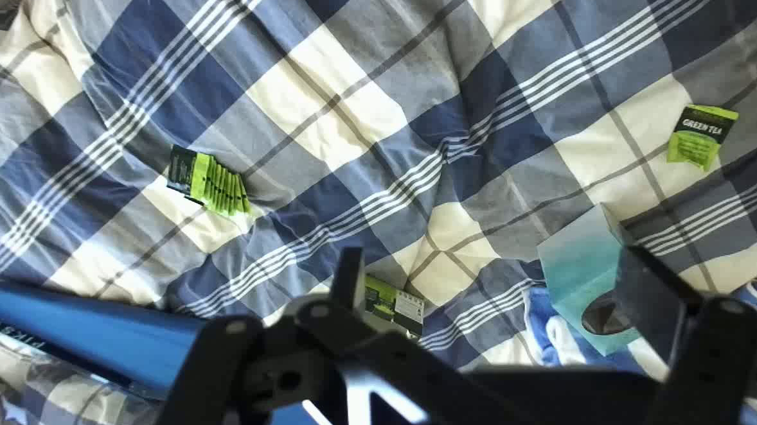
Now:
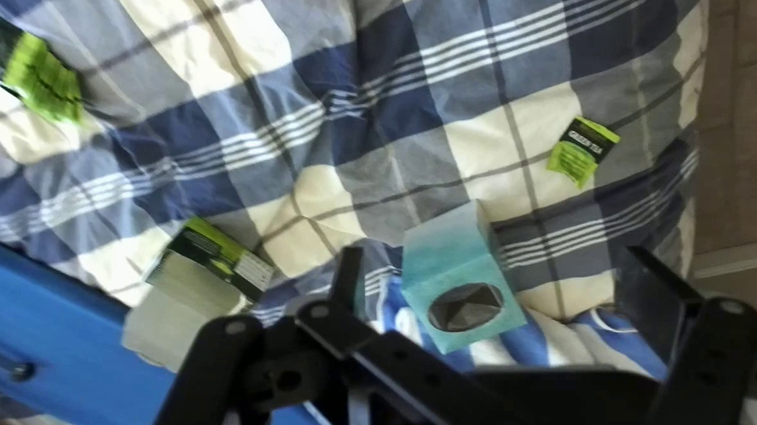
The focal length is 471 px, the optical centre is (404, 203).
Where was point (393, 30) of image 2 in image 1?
[490, 74]
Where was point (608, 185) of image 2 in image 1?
[737, 161]
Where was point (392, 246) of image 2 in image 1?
[527, 261]
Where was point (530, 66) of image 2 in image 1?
[628, 71]
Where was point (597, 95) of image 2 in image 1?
[705, 80]
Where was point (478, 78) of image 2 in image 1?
[579, 95]
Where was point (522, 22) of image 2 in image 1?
[611, 34]
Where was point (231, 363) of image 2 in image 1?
on the gripper
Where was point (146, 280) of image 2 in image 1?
hidden
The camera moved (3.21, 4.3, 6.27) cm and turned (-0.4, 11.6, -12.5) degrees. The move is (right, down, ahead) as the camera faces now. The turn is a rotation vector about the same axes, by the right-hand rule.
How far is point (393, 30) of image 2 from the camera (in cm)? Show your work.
In image 1: (490, 74)
Lens distortion: small
With the camera's turn undone = (490, 74) rotated by (0.4, -11.6, 12.5) degrees = (420, 84)
Parallax in y = 84 − 30 = 54 px
Pixels from centre = 84 − 203 = -119 px
Depth = (focal length × move down − pixels from centre × move ahead) / parallax = (471 × 4.3 − (-119) × 6.27) / 54 = (2025.3 − (-746.13)) / 54 = 2771.43 / 54 = 51.3 cm
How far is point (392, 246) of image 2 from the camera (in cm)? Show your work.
In image 1: (527, 261)
Lens distortion: small
With the camera's turn undone = (527, 261) rotated by (0.4, -11.6, 12.5) degrees = (415, 270)
Parallax in y = 270 − 246 = 24 px
Pixels from centre = 270 − 203 = 67 px
Depth = (focal length × move down − pixels from centre × move ahead) / parallax = (471 × 4.3 − 67 × 6.27) / 24 = (2025.3 − 420.09) / 24 = 1605.21 / 24 = 66.9 cm
